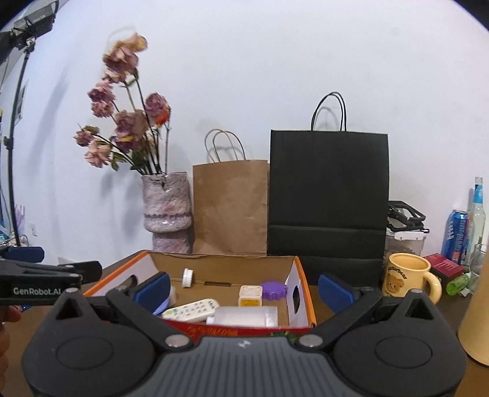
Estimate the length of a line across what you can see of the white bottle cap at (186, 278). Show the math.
Physical span ≈ 4.2 cm
Edge pixels: (186, 288), (188, 268)
Apparent span = √((188 - 186)² + (288 - 268)²) = 20 px
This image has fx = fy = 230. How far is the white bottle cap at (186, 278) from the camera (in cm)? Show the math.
Distance = focal length · physical span / apparent span = 230 · 4.2 / 20 = 48.3 cm
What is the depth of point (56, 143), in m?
0.804
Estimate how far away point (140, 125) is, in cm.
43.1
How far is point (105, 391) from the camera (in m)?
0.031
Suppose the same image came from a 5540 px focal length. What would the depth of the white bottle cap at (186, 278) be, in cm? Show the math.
Distance = focal length · physical span / apparent span = 5540 · 4.2 / 20 = 1163.4 cm
